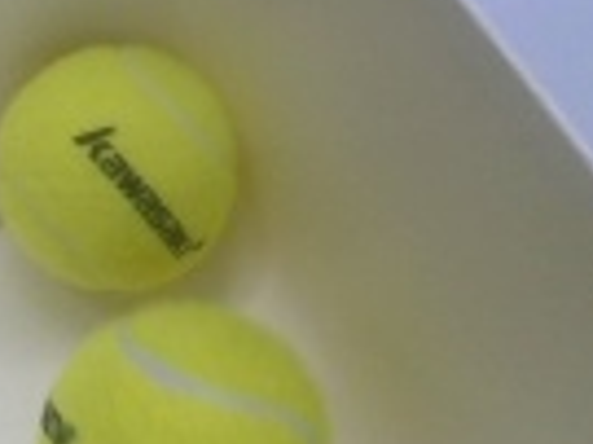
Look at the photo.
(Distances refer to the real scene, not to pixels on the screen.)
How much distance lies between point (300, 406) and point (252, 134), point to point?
7.2 cm
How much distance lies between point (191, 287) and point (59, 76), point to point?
7.6 cm
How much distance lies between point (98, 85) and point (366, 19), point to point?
7.7 cm
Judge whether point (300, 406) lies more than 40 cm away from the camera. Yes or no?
no
